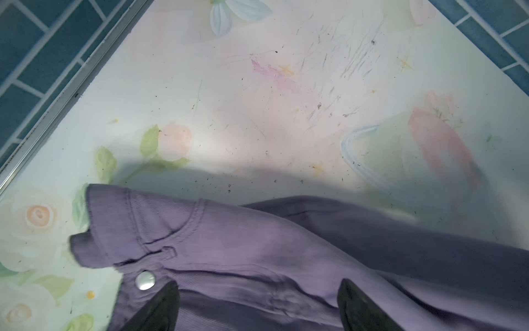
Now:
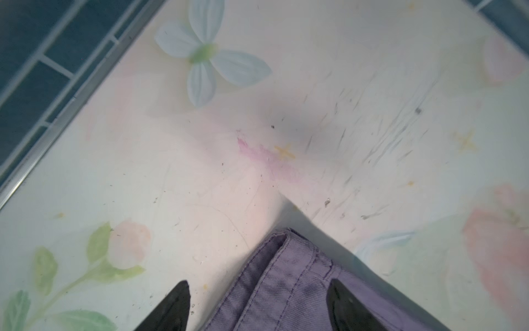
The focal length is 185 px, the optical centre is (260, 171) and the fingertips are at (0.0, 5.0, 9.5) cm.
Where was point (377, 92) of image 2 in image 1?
[345, 29]
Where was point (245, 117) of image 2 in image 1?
[256, 44]
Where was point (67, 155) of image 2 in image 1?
[115, 73]
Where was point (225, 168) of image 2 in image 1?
[244, 82]
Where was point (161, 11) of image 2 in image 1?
out of view
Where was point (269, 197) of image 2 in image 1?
[278, 103]
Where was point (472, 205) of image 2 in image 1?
[413, 105]
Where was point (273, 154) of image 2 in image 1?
[278, 72]
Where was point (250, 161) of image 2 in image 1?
[262, 76]
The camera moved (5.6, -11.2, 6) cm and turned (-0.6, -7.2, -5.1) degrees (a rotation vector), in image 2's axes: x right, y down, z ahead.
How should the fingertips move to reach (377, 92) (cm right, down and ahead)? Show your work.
Same point in image 1: (345, 29)
Lens distortion: small, but non-square pixels can throw off triangulation
Depth by eye ≈ 20.0 cm
Right of the camera ≈ 12.7 cm
Down from the camera ≈ -8.1 cm
From the fingertips = (right, down, depth) − fingertips = (12.7, -8.1, 20.0) − (0.0, 5.0, 9.5) = (12.7, -13.1, 10.5) cm
Between the fingers? no
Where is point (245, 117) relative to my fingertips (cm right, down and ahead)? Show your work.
Same point in image 1: (256, 44)
Lens distortion: small, but non-square pixels can throw off triangulation
Depth by eye ≈ 19.1 cm
Right of the camera ≈ -1.5 cm
Down from the camera ≈ -5.2 cm
From the fingertips = (right, down, depth) − fingertips = (-1.5, -5.2, 19.1) − (0.0, 5.0, 9.5) = (-1.5, -10.2, 9.6) cm
Between the fingers? no
